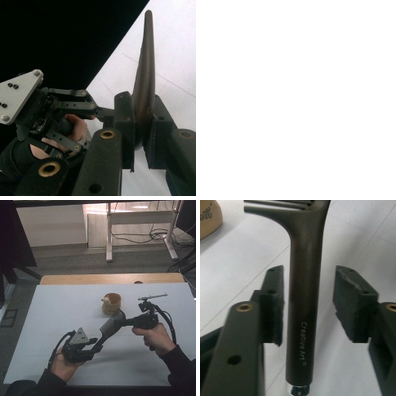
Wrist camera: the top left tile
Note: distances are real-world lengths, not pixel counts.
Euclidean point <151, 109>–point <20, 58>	1.080 m
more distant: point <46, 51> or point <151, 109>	point <46, 51>
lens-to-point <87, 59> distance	1.130 m
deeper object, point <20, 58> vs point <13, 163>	point <20, 58>
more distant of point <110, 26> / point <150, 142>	point <110, 26>
